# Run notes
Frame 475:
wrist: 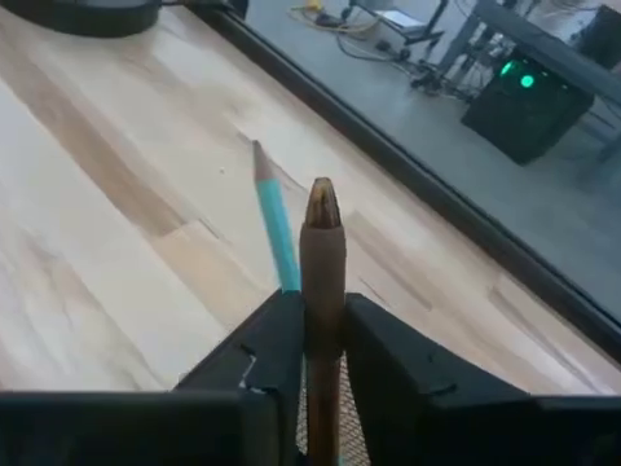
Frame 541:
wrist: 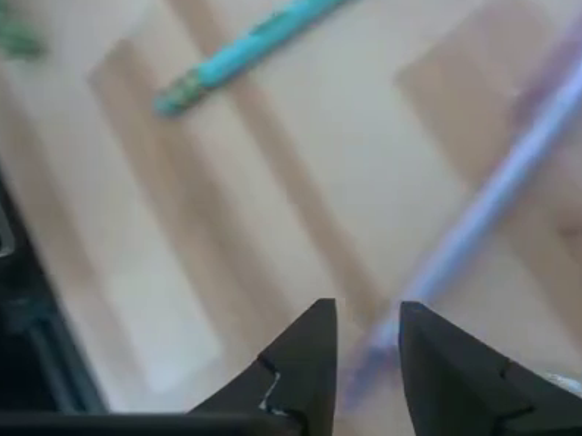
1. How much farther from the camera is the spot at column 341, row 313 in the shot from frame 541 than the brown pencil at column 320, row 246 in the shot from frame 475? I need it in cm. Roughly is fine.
4
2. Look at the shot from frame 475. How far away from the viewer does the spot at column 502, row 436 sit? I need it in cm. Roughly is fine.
4
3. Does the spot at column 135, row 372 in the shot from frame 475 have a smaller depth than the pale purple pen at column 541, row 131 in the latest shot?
no
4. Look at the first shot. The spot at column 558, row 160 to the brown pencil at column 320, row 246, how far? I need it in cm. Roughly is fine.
319
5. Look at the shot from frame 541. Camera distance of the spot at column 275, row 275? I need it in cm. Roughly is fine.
14
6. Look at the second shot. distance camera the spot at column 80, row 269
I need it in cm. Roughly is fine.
18
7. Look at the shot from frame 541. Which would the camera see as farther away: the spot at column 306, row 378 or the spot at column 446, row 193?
spot at column 446, row 193
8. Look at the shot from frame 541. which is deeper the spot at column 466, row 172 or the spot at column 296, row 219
spot at column 296, row 219
